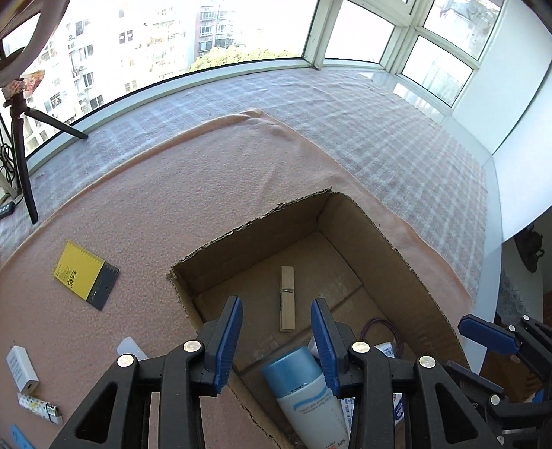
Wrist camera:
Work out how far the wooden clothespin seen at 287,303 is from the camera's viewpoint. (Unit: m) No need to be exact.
0.21 metres
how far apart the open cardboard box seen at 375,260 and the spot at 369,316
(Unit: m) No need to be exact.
0.07 metres
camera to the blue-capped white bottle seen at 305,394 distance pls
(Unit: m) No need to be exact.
0.15 metres
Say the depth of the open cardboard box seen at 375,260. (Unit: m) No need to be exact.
0.22 metres
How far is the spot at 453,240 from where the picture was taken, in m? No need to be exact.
0.33 metres
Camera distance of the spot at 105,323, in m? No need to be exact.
0.17 metres
